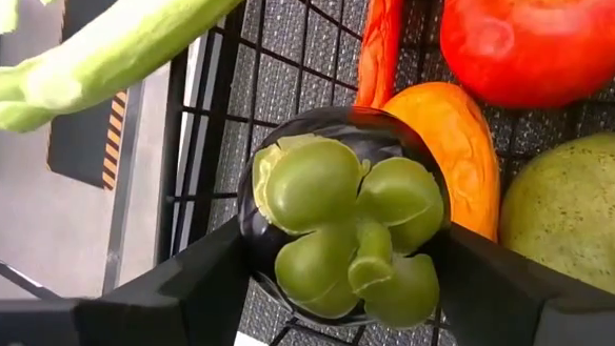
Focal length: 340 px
In this image, the depth of the dark round fruit at pixel 349,225 is roughly 8.1 centimeters.
A straight line from the dark round fruit at pixel 349,225 to the surface at 320,207 would be 0.9 centimeters long.
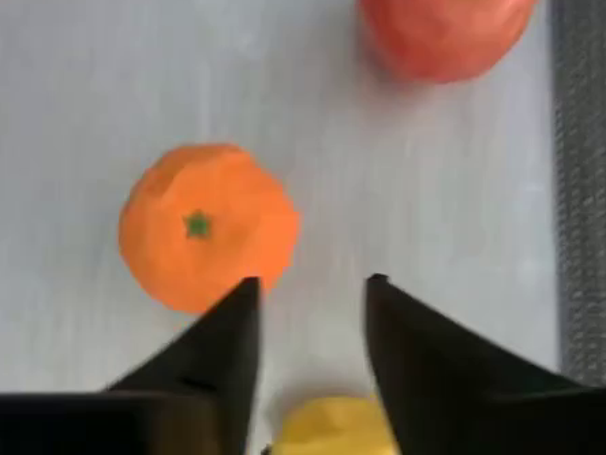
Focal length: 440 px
In this image, the depth of the surface at 496,53 is roughly 18.1 centimeters.
A straight line from the orange at pixel 208,226 to the surface at 307,426 would be 9.5 centimeters long.
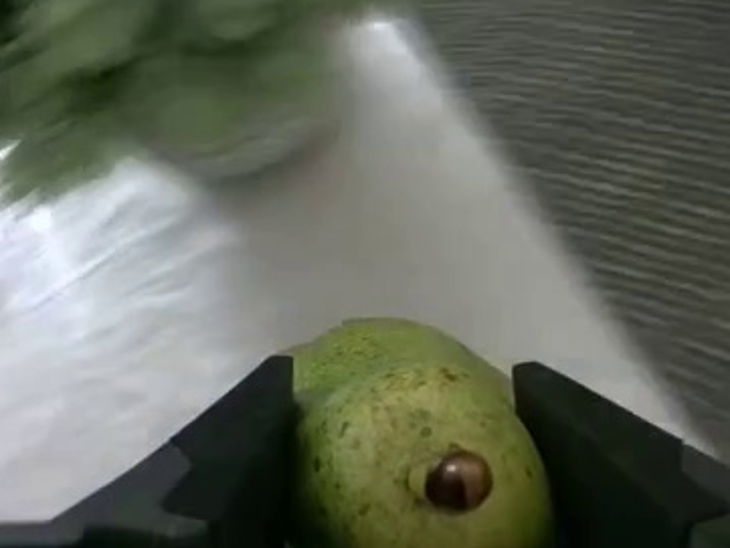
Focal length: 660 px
In this image, the depth of the green apple at pixel 417,482 is roughly 8.7 centimeters.
A straight line from the surface at 494,116 to the green apple at pixel 417,482 would be 18.1 centimeters long.
